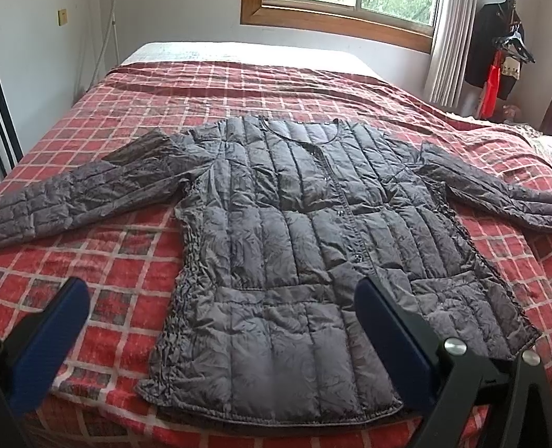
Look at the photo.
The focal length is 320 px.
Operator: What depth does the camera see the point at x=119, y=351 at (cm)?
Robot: roughly 27 centimetres
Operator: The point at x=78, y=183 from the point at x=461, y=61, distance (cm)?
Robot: roughly 272 centimetres
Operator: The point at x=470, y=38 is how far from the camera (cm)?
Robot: roughly 189 centimetres
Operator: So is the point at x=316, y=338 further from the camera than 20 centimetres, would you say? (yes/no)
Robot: yes
